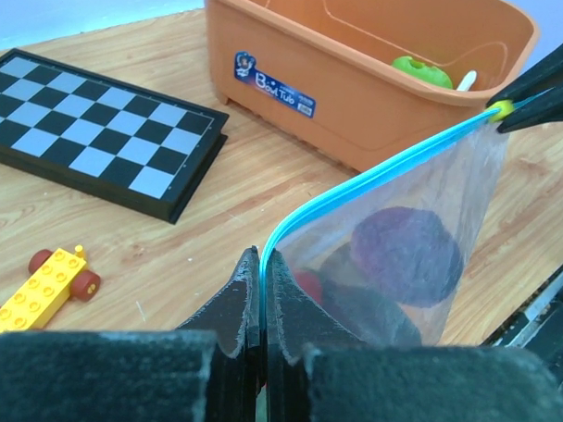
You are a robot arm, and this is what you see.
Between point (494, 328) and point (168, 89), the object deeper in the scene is point (168, 89).
